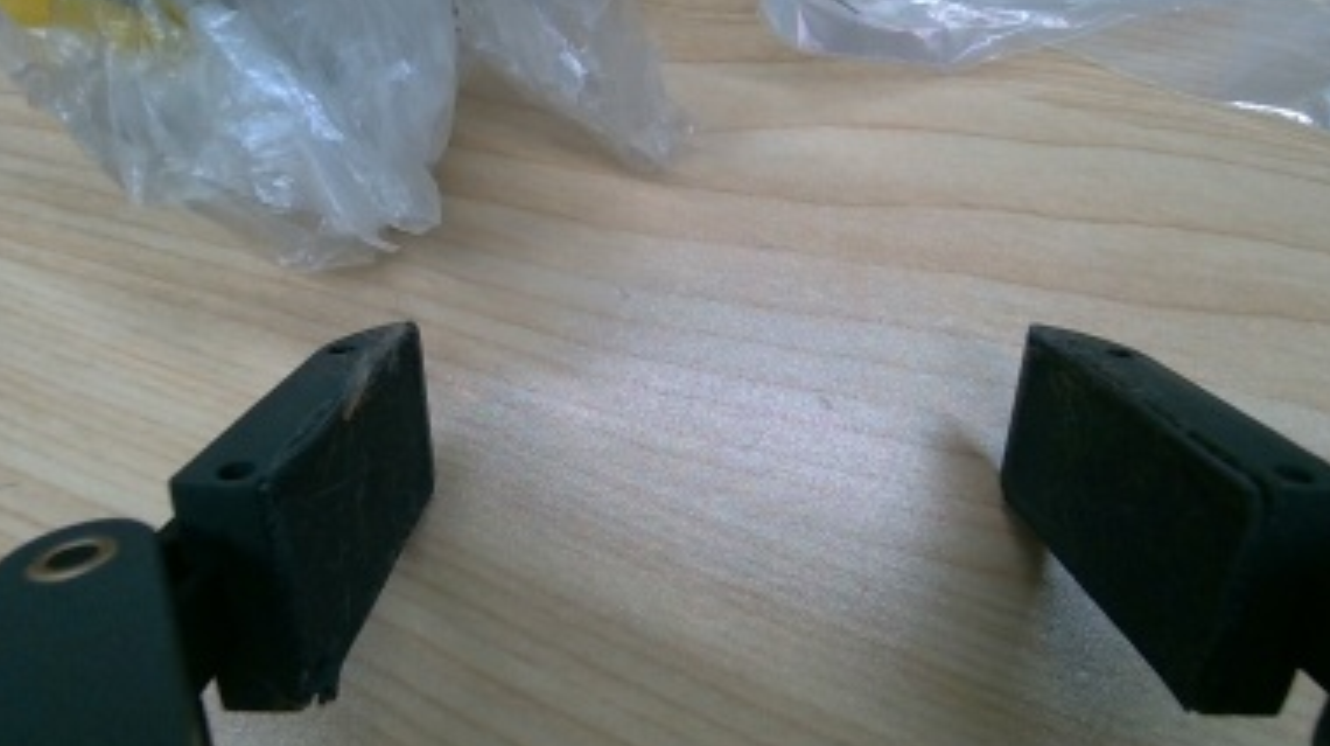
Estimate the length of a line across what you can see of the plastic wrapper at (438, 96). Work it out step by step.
Actual span ≈ 8.3 cm
Edges: (29, 96), (663, 96)
Span in the image = 663 - 29 = 634 px
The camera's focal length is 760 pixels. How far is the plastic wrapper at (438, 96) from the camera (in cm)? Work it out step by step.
Distance = focal length × actual span / span in the image = 760 × 8.3 / 634 = 9.9 cm
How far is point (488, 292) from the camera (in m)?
0.116
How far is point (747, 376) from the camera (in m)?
0.110
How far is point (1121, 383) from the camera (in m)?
0.073
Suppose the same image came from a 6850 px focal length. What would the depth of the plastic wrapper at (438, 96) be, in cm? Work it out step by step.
Distance = focal length × actual span / span in the image = 6850 × 8.3 / 634 = 89.7 cm
